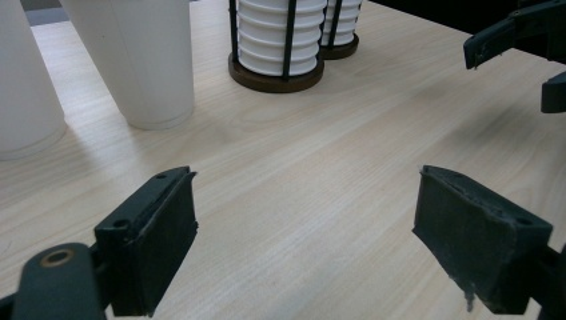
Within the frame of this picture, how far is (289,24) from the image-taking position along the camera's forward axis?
0.25 meters

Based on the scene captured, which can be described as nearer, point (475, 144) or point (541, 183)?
point (541, 183)

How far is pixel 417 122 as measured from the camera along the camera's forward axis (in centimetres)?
27.4

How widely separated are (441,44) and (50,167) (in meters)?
0.49

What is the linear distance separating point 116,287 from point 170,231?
18 mm

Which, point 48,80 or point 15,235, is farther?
point 48,80

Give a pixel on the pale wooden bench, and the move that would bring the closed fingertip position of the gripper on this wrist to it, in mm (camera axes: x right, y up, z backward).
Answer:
(321,174), offset (19, -3, -101)

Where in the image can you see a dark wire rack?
[278,84]

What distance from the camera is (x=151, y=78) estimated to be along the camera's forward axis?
0.20m

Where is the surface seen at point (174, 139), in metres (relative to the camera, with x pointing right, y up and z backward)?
(-0.087, 0.017, -0.232)

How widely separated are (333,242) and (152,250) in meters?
0.12

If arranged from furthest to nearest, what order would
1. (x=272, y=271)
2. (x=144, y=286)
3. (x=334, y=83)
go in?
(x=334, y=83), (x=272, y=271), (x=144, y=286)

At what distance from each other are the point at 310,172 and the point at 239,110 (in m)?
0.10

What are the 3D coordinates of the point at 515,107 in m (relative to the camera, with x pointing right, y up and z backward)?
(0.248, 0.057, -0.306)

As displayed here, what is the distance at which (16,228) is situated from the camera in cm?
16.5

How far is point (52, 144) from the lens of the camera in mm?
218

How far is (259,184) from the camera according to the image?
0.20 meters

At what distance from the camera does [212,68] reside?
1.061 ft

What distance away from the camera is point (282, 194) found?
19.8 cm
